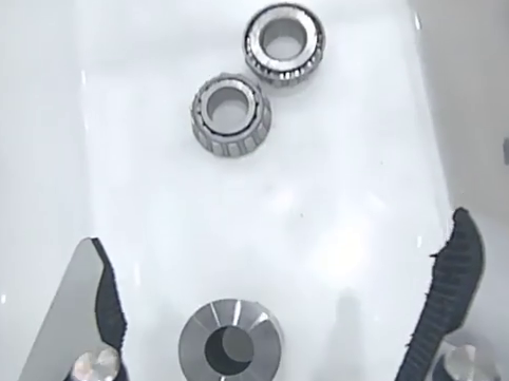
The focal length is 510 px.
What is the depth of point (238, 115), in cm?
24.0
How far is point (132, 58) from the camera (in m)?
0.25
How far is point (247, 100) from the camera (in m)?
0.24
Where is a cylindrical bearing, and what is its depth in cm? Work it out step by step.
Location: (284, 39)
Endpoints: (284, 3), (284, 84)
Apparent size = 84 - 3 = 81 px
Real size ~ 3.8 cm
Distance = focal length * real size / apparent size = 510 * 3.8 / 81 = 23.9 cm
